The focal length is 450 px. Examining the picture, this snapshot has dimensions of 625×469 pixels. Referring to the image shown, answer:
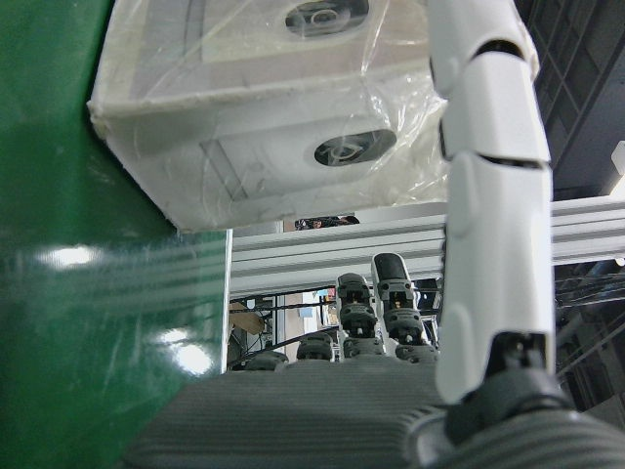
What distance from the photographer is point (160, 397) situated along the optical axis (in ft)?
0.657

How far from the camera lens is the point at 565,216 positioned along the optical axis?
1.547 ft

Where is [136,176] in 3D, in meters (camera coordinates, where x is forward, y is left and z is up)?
(0.187, 0.073, 0.025)

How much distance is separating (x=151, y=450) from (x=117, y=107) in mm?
116

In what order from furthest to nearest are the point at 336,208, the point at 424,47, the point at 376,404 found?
the point at 336,208, the point at 424,47, the point at 376,404

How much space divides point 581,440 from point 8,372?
122mm

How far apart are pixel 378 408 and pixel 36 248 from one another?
102mm

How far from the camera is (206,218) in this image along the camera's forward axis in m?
0.217

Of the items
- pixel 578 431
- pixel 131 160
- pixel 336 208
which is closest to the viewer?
pixel 578 431

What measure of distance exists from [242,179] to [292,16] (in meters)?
0.066

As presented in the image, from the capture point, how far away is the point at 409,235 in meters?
0.481

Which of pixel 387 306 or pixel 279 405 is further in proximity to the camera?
pixel 387 306

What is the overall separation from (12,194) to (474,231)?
0.374ft

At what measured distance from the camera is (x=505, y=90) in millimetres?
76

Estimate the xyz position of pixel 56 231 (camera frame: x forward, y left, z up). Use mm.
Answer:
(135, 77, 2)

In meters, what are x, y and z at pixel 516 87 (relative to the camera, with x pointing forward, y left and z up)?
(0.077, -0.034, 0.026)

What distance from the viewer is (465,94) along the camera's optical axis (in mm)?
78

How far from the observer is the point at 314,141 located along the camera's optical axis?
0.170 metres

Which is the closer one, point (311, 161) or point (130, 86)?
point (130, 86)

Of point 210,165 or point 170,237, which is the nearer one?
point 210,165

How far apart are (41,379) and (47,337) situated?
0.037ft

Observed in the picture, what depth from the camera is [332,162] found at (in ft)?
0.600

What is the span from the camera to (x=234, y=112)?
0.155m
